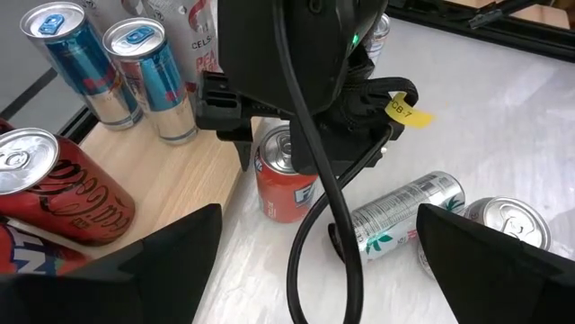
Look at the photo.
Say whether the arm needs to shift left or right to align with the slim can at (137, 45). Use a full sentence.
To reach the slim can at (137, 45), the hand has to go left.

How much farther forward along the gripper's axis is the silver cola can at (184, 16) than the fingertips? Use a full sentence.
The axial distance from the jaws to the silver cola can at (184, 16) is 20.6 cm.

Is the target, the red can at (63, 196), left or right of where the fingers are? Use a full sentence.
The side of the gripper that the red can at (63, 196) is on is the left.

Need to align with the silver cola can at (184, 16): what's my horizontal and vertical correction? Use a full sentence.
In its own frame, the gripper should go toward the silver cola can at (184, 16) by 11.0 cm to the left and 9.3 cm up.

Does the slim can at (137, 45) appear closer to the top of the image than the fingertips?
Yes.

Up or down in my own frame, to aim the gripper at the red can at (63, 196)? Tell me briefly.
You'd move down.

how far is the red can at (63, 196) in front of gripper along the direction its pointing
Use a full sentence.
Depth-wise, along the approach, the red can at (63, 196) lies in front of the fingers by 9.1 cm.

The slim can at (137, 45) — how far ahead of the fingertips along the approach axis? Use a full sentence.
In the gripper's forward direction, the gap from the tips to the slim can at (137, 45) measures 17.2 cm.

